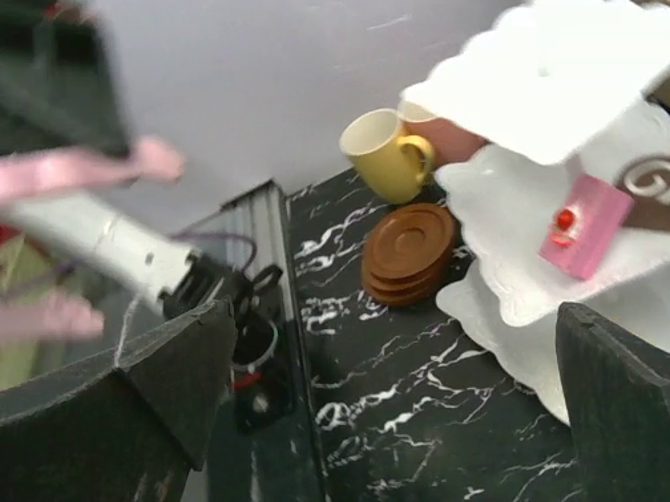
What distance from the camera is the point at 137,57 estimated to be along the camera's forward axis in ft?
2.495

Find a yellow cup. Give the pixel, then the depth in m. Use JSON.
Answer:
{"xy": [386, 150], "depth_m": 0.666}

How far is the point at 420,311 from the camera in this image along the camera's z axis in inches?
24.35

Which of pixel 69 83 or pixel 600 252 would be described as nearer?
pixel 69 83

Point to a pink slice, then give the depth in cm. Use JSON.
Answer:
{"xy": [586, 230], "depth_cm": 36.2}

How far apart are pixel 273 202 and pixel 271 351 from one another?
28.4 centimetres

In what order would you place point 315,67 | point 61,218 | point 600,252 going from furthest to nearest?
point 315,67
point 61,218
point 600,252

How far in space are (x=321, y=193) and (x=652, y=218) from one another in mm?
534

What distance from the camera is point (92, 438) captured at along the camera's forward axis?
91 millimetres

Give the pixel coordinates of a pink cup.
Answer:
[460,137]

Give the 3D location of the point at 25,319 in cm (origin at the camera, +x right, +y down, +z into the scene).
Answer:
(-13.4, 3.0, 27.6)

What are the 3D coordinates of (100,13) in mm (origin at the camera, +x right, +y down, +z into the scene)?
(-273, -281, 721)

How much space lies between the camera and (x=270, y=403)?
0.636 meters

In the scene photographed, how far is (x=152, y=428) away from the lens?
109 millimetres

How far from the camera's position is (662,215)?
0.364 meters

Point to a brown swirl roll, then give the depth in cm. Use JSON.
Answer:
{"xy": [657, 179], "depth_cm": 37.3}

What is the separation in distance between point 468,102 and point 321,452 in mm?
372

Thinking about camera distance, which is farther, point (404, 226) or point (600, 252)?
point (404, 226)

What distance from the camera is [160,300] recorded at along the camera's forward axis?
583 millimetres

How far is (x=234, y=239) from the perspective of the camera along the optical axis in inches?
34.24

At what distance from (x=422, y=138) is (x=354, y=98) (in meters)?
0.204
